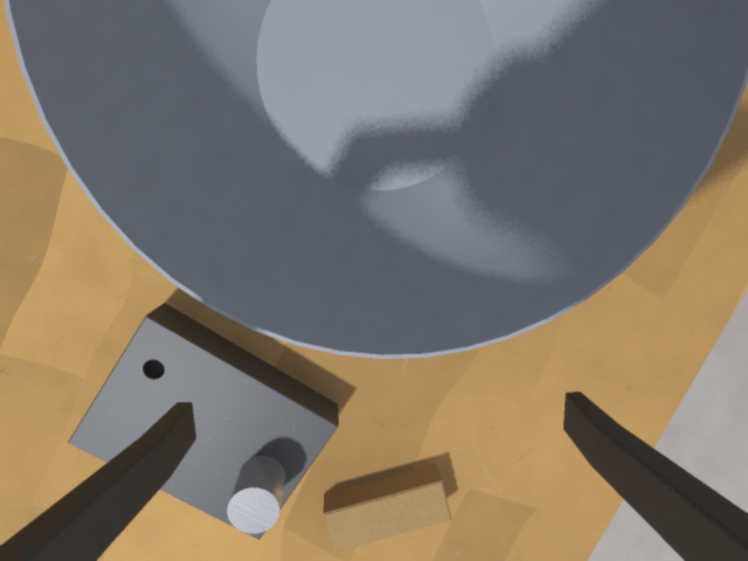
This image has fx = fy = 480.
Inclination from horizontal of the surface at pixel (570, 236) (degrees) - 68 deg
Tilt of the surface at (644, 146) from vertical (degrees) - 22 deg
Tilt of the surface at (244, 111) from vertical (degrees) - 47 deg
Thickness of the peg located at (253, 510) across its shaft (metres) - 0.02 m
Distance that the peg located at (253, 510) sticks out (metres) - 0.02 m
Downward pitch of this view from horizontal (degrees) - 78 deg
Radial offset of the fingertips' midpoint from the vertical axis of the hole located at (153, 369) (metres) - 0.08 m
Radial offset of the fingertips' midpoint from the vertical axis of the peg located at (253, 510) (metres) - 0.07 m
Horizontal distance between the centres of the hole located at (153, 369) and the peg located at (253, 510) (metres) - 0.06 m
